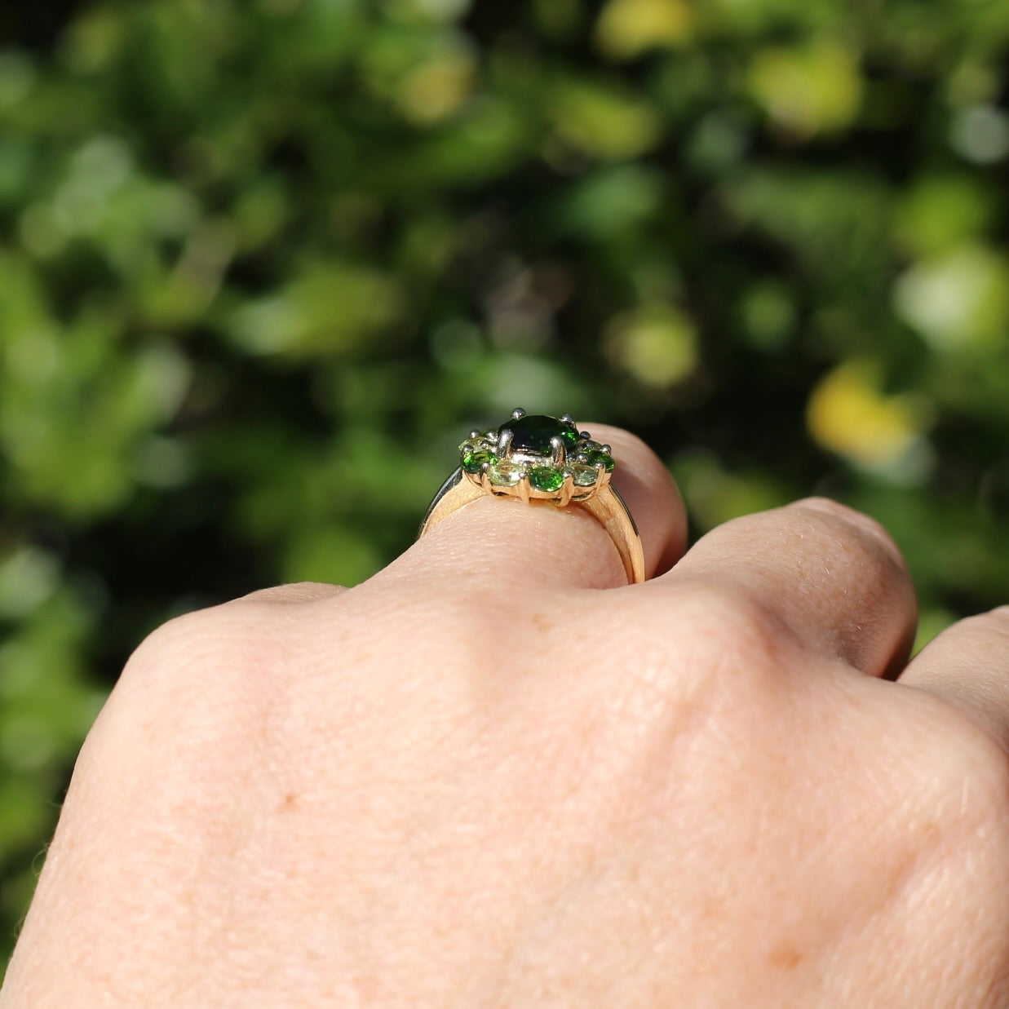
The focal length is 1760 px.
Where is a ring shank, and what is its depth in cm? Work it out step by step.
Location: (595, 506)
Edges: (435, 495), (639, 533)
Size in the image = sqrt((639 - 435)^2 + (533 - 495)^2) = 208 px
True size: about 2.0 cm
Depth = focal length * true size / size in the image = 1760 * 2.0 / 208 = 16.9 cm
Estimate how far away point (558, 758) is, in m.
0.14
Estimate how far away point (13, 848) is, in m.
0.22
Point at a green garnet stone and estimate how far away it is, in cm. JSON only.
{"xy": [539, 433], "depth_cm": 17.0}
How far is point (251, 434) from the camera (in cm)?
22.2
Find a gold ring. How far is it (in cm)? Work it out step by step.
Location: (541, 478)
Edges: (460, 452), (626, 505)
Size in the image = sqrt((626 - 460)^2 + (505 - 452)^2) = 174 px
True size: about 1.7 cm
Depth = focal length * true size / size in the image = 1760 * 1.7 / 174 = 17.2 cm
